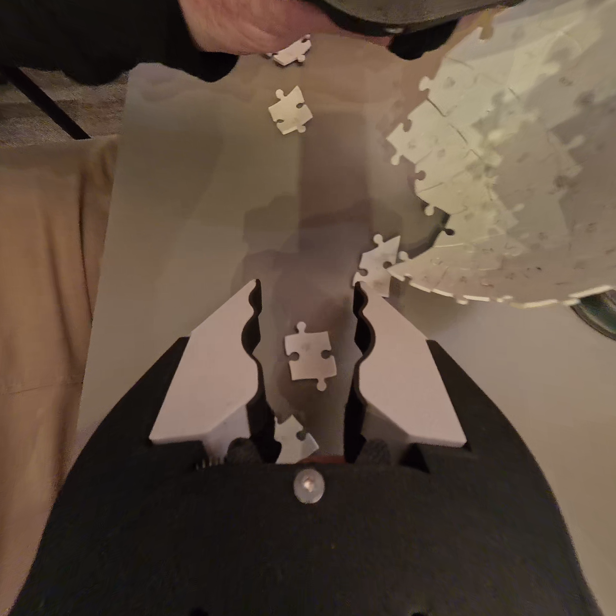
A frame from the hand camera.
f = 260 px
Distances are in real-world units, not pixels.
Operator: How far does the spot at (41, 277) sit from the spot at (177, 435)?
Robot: 0.203 m
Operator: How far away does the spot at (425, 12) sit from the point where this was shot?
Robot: 0.070 m
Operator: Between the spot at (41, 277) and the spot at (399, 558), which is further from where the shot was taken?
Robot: the spot at (41, 277)
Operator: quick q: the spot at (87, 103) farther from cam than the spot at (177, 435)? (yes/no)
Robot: yes
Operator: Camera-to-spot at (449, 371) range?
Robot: 0.080 m
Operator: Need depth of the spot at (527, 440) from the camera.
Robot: 0.145 m
